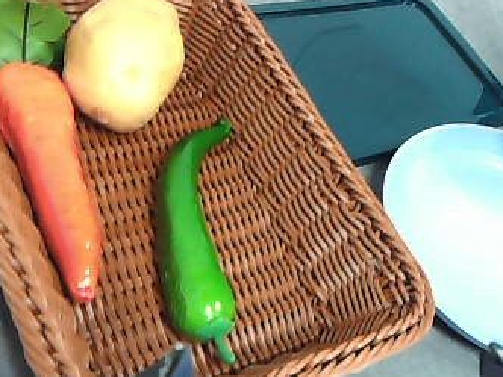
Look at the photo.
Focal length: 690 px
Scanning the photo from top to bottom, which of the orange carrot or the pepper located at (188, 253) would you reach first?
=> The orange carrot.
If objects were handed over in order from the top of the image to the bottom, which of the pepper located at (188, 253) or the orange carrot would be handed over last?
=> The pepper.
From the camera's view, if a tape measure were pulled out from the tan potato to reach the gripper, which way would it extend, left or right?
=> Right.
If something is placed just left of the tan potato in the picture, is it on the side of the tan potato that faces the orange carrot?
=> Yes.
Is the claim 'the brown wicker basket located at (344, 264) is not on the right side of the photo' correct?
=> No.
From the camera's view, which side of the pepper located at (188, 253) should you push, left or right, to slide it toward the orange carrot?
=> Right.
